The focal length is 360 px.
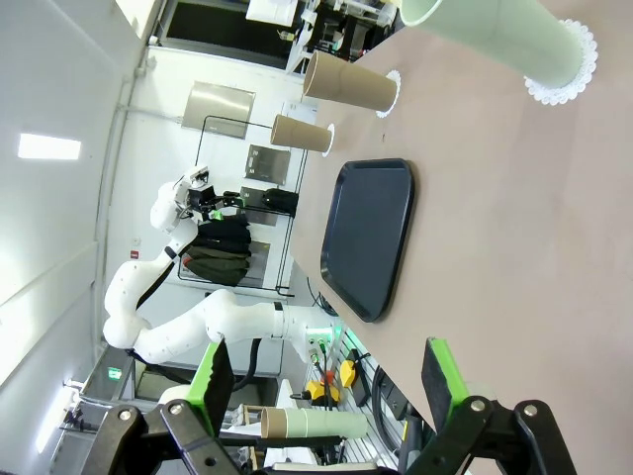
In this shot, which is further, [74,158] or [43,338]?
[74,158]

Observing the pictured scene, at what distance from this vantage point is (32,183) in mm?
2096

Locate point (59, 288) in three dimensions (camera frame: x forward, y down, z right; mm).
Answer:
(2859, 385, -2544)

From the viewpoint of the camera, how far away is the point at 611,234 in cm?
20.6

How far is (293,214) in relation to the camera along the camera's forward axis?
14.462ft

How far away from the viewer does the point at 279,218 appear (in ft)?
14.96

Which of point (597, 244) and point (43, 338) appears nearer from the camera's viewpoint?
point (597, 244)

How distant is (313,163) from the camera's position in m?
1.10

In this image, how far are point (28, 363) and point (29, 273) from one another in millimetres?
810

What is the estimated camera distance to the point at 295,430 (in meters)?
0.73

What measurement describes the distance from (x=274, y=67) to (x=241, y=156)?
48.14 inches

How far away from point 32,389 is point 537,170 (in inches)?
143.94

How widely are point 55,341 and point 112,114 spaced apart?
2589 mm

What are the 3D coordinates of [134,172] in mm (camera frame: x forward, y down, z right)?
(3984, -954, -2299)

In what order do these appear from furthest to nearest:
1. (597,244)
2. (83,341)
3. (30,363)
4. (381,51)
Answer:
(83,341)
(30,363)
(381,51)
(597,244)

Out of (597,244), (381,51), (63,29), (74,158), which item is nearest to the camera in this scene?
(597,244)

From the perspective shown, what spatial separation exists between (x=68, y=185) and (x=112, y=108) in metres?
1.17

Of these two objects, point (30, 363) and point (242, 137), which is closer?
point (30, 363)

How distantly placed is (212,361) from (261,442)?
0.67m

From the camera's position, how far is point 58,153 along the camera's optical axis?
2427 mm

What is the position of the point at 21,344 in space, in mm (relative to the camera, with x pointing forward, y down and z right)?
(2069, 762, -2373)

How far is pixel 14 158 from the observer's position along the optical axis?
1.76 m

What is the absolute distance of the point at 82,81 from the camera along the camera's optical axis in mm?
2462
